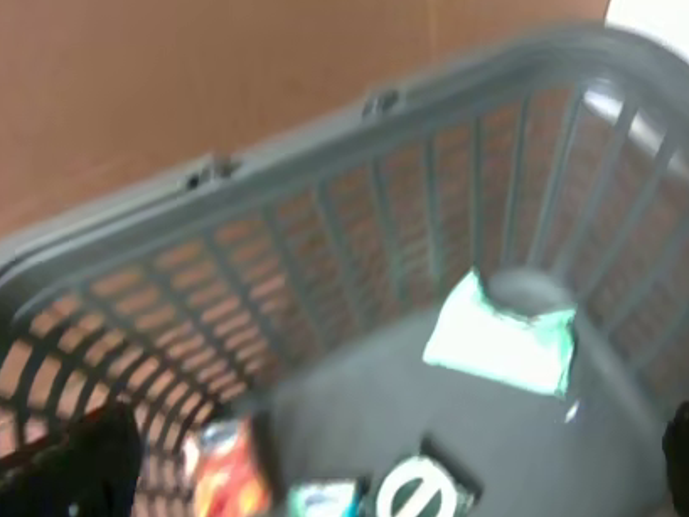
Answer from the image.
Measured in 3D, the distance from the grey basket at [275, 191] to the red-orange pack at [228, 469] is 23.8 cm.
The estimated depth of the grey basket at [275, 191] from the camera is 31.6 cm.
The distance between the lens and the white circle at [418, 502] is 41.0 cm.
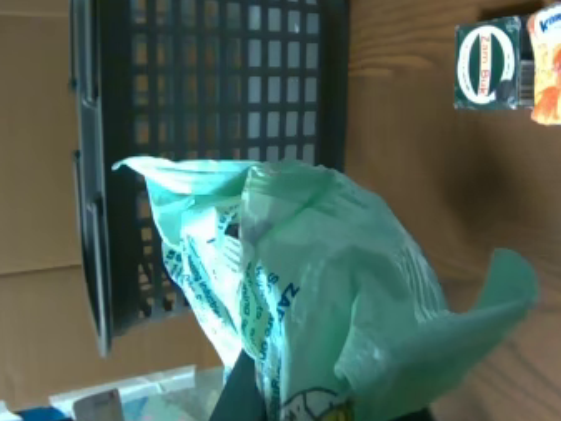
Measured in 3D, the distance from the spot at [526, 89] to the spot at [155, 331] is 73.1 cm.
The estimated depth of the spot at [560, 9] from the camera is 30.8 cm.
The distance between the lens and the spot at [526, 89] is 34.9 cm.
